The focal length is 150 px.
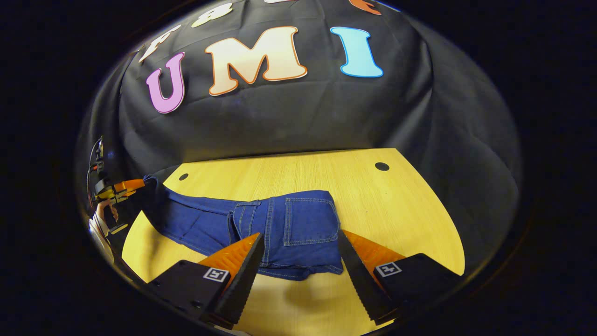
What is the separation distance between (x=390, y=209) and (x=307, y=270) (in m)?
0.27

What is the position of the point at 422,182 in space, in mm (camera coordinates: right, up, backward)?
(428, -43, -380)

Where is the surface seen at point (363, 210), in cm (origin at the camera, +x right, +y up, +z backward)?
(16.7, -11.3, -34.8)

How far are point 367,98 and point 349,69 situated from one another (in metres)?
0.15

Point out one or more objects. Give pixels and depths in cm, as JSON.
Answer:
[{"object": "yellow table", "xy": [401, 210], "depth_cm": 31.8}]

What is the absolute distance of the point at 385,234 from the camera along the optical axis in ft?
0.90

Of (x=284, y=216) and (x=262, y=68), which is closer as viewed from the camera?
(x=284, y=216)

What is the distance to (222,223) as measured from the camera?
1.112ft

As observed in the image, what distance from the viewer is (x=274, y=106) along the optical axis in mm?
493

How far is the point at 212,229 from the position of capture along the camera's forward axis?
318 mm

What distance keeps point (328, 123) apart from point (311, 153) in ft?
0.53

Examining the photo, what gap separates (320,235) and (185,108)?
72.3 centimetres

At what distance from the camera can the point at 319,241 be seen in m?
0.25

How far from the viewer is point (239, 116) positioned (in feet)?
1.68

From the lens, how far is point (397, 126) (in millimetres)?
528

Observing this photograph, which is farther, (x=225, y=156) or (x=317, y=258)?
(x=225, y=156)

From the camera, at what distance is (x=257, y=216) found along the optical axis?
297 millimetres

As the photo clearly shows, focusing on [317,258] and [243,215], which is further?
[243,215]
